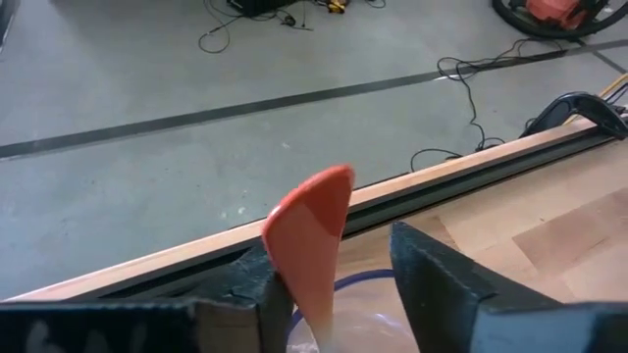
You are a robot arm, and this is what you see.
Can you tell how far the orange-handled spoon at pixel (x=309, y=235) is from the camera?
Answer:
2.9 inches.
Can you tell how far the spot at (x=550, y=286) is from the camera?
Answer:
10.5 inches.
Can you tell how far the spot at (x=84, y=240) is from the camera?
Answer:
43.8 inches.
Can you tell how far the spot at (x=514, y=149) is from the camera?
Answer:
13.4 inches.
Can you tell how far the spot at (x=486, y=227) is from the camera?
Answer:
11.6 inches.
